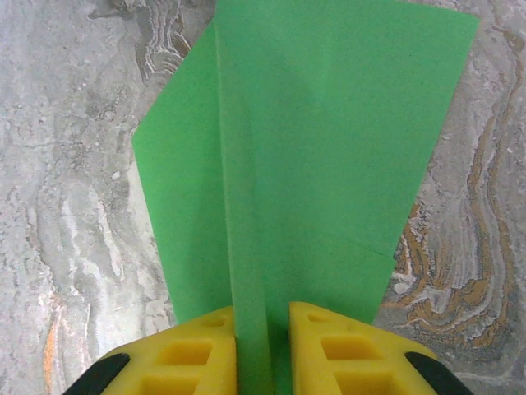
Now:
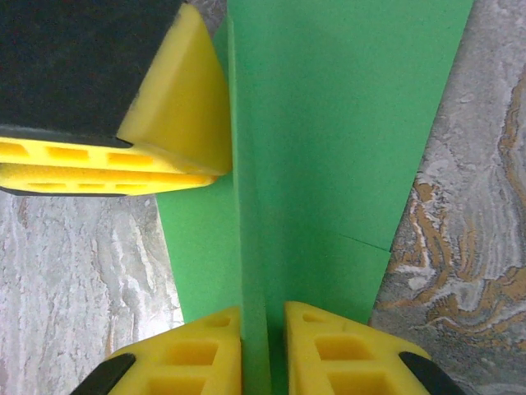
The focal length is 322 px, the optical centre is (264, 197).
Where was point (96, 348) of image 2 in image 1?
[29, 345]
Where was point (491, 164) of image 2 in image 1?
[462, 195]
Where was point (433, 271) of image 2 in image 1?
[414, 279]
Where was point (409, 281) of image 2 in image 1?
[395, 285]
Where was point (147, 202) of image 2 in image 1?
[116, 174]
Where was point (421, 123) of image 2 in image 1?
[412, 148]
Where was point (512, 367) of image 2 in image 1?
[466, 359]
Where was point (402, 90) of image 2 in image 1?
[399, 116]
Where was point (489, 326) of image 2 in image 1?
[453, 326]
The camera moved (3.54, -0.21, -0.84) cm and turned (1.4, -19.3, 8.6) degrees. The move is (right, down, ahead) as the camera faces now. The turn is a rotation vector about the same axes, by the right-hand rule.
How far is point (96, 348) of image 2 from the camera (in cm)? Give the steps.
Match in image 1: (29, 345)
Lens distortion: small
With the camera's turn undone = (29, 345) rotated by (-1.4, 19.3, -8.6) degrees = (185, 353)
Parallax in x = 185 − 96 = 89 px
Pixels from centre = 185 − 264 = -79 px
Depth = (focal length × move right − pixels from centre × move ahead) ÷ parallax = (322 × 3.54 − (-79) × (-0.84)) ÷ 89 = (1139.88 − 66.36) ÷ 89 = 1073.52 ÷ 89 = 12.1 cm
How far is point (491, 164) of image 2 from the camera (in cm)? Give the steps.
Match in image 1: (462, 195)
Lens distortion: small
With the camera's turn undone = (462, 195) rotated by (-1.4, 19.3, -8.6) degrees = (656, 154)
Parallax in x = 656 − 491 = 165 px
Pixels from centre = 656 − 264 = 392 px
Depth = (focal length × move right − pixels from centre × move ahead) ÷ parallax = (322 × 3.54 − 392 × (-0.84)) ÷ 165 = (1139.88 − (-329.28)) ÷ 165 = 1469.16 ÷ 165 = 8.9 cm
